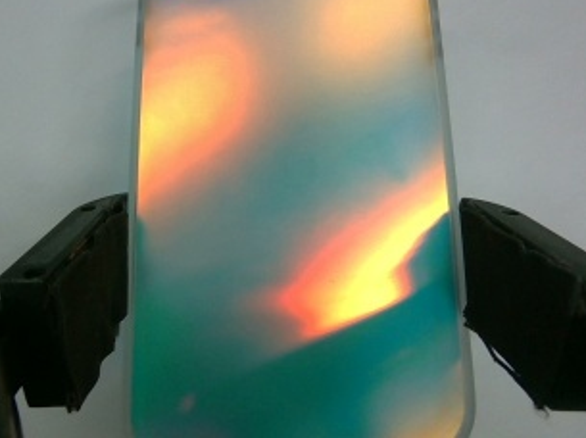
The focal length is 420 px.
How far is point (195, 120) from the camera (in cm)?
8.2
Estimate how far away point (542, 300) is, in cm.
6.6
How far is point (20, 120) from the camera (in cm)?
14.0
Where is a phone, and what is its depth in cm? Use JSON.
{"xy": [300, 342], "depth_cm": 7.4}
